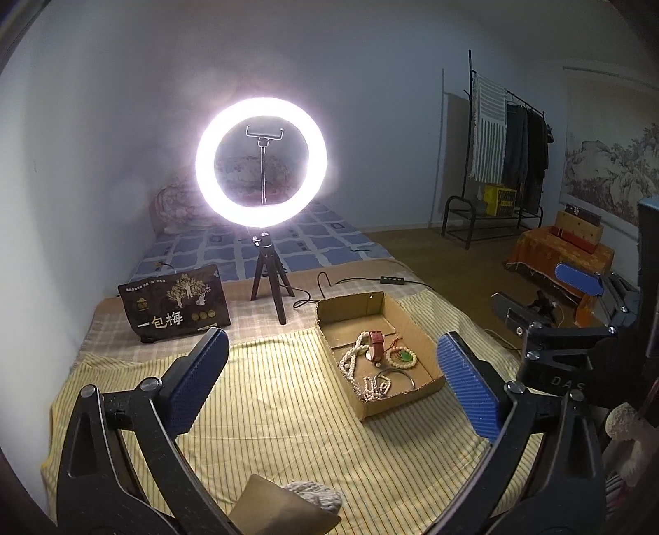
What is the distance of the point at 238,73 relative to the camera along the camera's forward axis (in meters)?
1.29

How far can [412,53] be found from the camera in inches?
61.02

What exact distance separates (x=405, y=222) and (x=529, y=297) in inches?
51.65

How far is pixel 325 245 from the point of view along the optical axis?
1010 millimetres

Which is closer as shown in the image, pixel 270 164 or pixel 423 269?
pixel 270 164

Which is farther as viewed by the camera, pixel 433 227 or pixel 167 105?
pixel 433 227

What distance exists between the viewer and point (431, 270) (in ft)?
5.08

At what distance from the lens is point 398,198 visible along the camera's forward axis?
2.12 m

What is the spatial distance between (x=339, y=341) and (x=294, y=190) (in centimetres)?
31.9

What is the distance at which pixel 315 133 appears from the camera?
460 mm

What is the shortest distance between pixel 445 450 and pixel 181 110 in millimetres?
1987

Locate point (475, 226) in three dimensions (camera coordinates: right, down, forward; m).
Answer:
(1.477, -0.334, 2.260)

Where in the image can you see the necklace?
(350, 361)

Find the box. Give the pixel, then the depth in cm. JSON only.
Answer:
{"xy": [416, 329], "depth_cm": 45.8}

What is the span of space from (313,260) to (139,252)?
2.502 ft

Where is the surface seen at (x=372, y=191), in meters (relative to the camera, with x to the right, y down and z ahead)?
(0.351, -0.557, 2.016)

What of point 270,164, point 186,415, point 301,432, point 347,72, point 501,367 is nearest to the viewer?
point 186,415

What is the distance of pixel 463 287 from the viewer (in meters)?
1.35

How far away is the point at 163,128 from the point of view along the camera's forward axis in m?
1.22
